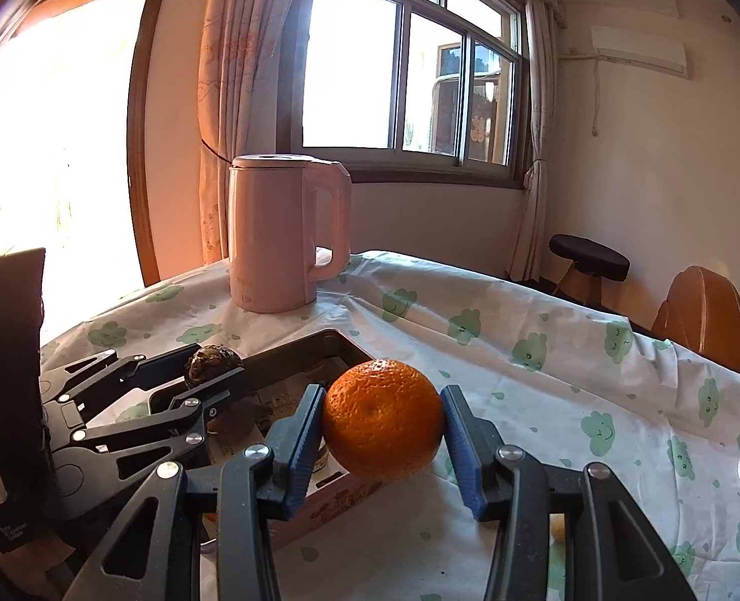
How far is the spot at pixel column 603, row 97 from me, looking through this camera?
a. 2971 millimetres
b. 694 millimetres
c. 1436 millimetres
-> c
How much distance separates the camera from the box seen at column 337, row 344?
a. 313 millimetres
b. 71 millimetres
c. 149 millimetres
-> a
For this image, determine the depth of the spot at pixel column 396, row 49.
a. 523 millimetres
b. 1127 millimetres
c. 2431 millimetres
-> b
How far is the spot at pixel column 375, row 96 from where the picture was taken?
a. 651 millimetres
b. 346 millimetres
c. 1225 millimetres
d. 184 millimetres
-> c
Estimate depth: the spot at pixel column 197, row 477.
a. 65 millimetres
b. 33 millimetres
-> a
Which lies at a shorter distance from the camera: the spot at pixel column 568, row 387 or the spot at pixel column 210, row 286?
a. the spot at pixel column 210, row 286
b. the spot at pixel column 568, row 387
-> b
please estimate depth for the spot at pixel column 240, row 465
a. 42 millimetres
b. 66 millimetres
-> b
